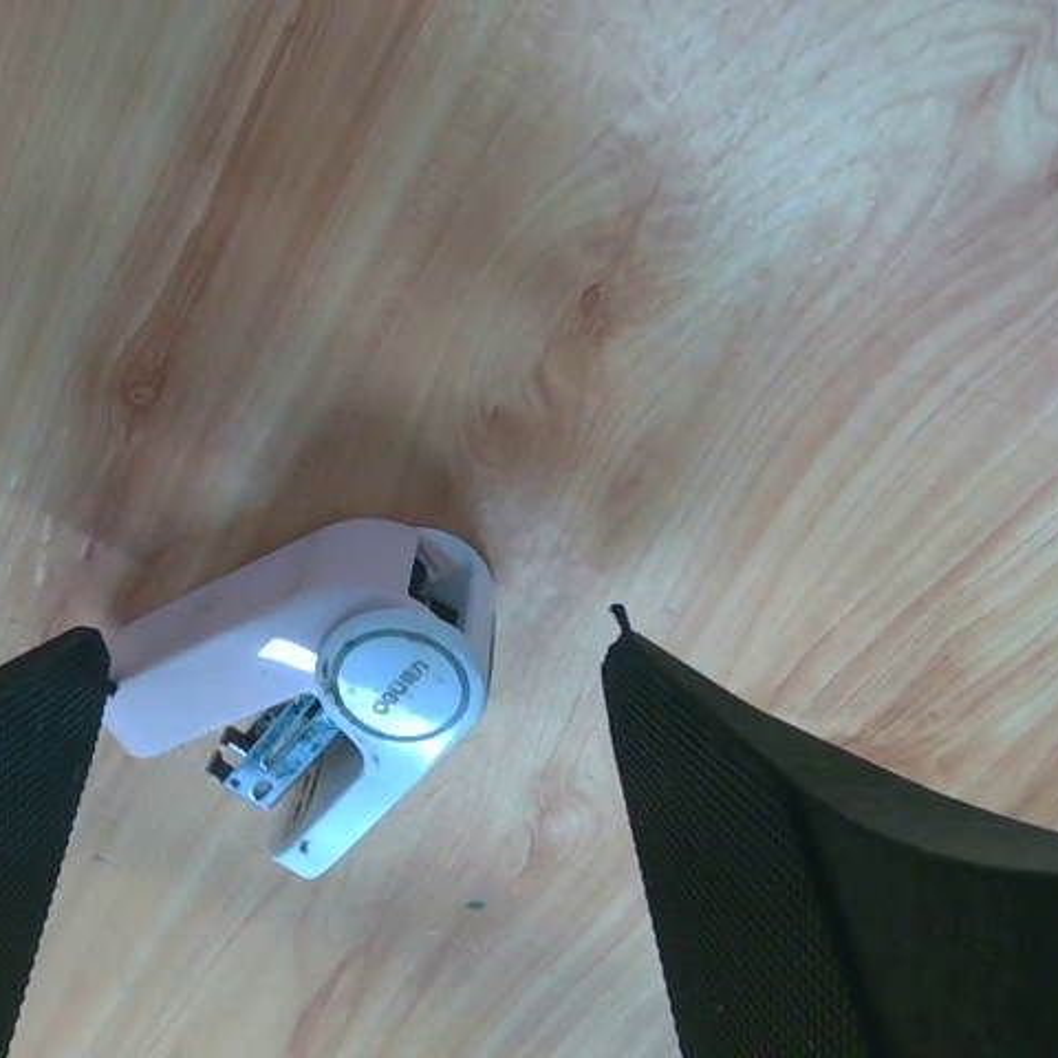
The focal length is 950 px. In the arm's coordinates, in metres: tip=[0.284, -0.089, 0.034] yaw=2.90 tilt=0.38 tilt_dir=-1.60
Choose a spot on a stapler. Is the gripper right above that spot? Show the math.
Stapler: at (318, 660)
Spot straight below the gripper: (352, 648)
Offset right in the picture ~ -0.004 m
Offset up in the picture ~ 0.002 m
Picture right, in the arm's axes = (cos(yaw), sin(yaw)) = (cos(2.90), sin(2.90)) = (-0.971, 0.239)
Picture up, in the arm's axes = (-sin(yaw), cos(yaw)) = (-0.239, -0.971)
Move = offset right * picture right + offset up * picture up = -0.004 * (-0.971, 0.239) + 0.002 * (-0.239, -0.971) = (0.003, -0.003) m
New position = tip + move = (0.284, -0.089) + (0.003, -0.003) = (0.287, -0.092) m
Distance to move = sqrt(0.003**2 + (-0.003)**2) = 0.004 m
Lined up (within 0.02 m)? 0.004 < 0.02, so yes
